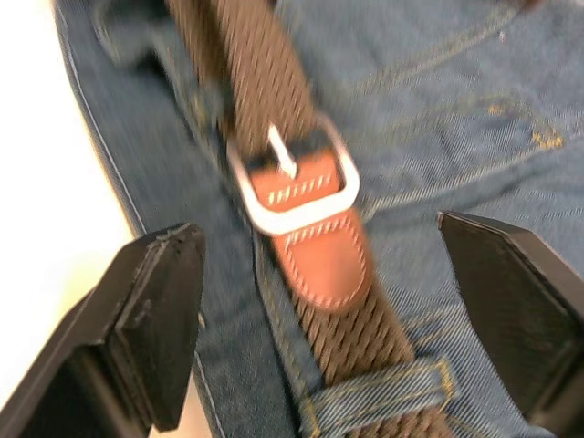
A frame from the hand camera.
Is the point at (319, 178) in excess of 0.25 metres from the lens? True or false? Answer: False.
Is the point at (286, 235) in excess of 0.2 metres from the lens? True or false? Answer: False.
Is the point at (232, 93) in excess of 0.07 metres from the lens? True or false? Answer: True.
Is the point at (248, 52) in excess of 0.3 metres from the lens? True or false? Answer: False.
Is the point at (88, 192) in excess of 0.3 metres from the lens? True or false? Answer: False.
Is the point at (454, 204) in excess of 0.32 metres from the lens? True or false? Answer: False.
